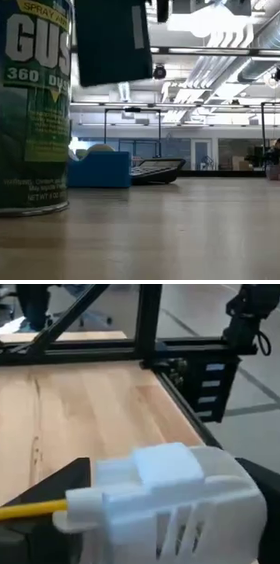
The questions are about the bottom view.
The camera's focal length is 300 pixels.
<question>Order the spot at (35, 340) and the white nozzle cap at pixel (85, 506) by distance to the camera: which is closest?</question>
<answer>white nozzle cap at pixel (85, 506)</answer>
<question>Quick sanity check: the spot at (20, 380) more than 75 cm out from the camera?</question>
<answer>no</answer>
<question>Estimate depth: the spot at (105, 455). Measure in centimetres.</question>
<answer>40.2</answer>
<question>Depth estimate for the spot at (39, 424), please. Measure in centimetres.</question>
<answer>44.2</answer>
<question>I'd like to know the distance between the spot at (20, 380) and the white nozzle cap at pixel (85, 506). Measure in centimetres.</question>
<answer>52.1</answer>
